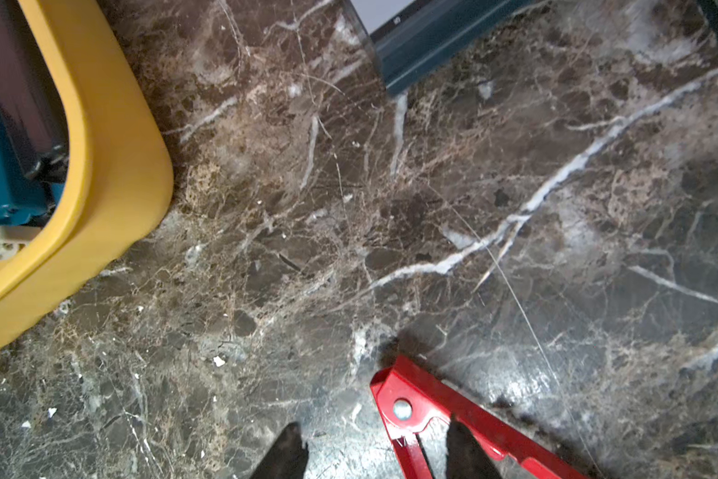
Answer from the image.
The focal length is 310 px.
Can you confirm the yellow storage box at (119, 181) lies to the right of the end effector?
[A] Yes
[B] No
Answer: [B] No
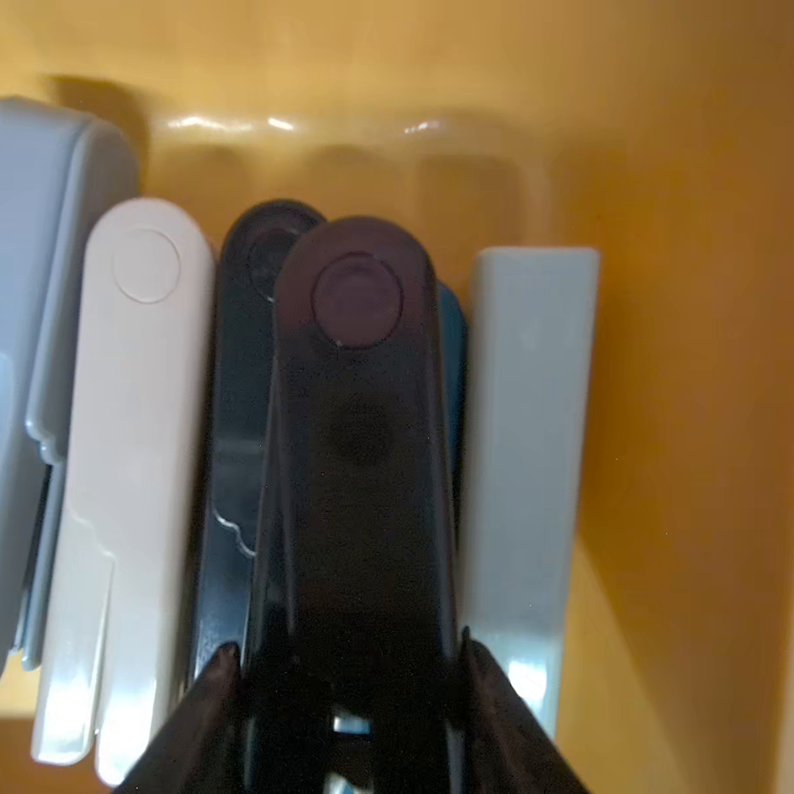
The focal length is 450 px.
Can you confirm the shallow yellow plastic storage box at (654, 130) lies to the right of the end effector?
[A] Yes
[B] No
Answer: [A] Yes
